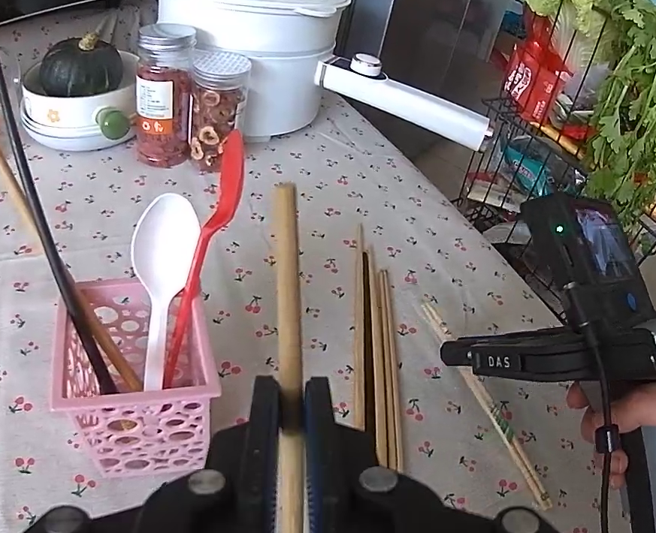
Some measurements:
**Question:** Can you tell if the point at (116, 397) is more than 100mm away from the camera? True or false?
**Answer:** True.

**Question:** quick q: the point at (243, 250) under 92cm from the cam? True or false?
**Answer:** True.

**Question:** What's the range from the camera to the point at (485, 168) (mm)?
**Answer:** 670mm.

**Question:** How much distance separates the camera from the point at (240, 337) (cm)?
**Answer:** 33.8cm.

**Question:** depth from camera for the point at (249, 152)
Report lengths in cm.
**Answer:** 52.1cm.

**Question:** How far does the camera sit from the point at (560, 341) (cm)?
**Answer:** 21.4cm.

